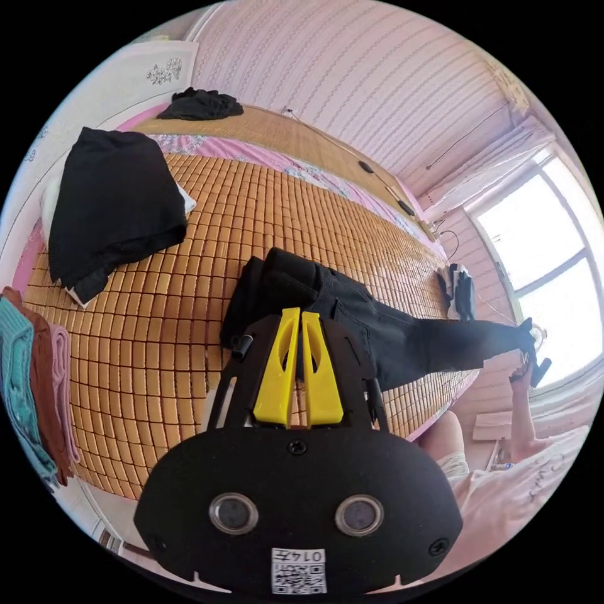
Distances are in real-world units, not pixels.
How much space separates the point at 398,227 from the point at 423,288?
339mm

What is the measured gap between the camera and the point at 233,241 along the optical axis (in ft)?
1.046

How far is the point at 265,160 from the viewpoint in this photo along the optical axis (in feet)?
1.565

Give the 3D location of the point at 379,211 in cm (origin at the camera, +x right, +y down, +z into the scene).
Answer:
(35.1, -45.8, 71.6)

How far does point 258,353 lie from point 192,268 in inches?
10.40

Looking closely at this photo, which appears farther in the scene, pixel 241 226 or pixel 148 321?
pixel 241 226

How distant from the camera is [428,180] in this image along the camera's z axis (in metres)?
1.361

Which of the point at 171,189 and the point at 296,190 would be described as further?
the point at 296,190

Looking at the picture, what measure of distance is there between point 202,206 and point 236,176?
0.164m

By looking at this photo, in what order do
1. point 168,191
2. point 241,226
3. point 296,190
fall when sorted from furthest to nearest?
point 296,190 → point 241,226 → point 168,191

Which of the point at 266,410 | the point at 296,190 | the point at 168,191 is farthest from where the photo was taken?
the point at 296,190

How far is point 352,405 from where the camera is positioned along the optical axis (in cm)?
6.3

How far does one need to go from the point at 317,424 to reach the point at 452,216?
234.0cm

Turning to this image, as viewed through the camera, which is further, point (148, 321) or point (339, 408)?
point (148, 321)

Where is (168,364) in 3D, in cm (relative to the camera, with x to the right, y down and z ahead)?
(-19.5, 8.0, 20.2)

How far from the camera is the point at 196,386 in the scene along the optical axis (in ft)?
0.695

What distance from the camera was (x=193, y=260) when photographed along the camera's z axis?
0.270 meters

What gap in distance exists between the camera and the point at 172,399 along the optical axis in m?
0.188

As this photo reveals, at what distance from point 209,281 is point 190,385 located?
170 millimetres

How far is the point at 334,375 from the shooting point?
77 millimetres

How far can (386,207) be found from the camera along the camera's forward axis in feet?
2.604

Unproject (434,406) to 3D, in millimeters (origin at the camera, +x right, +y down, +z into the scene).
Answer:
(442, 331, 450)

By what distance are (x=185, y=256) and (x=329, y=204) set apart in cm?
47.3
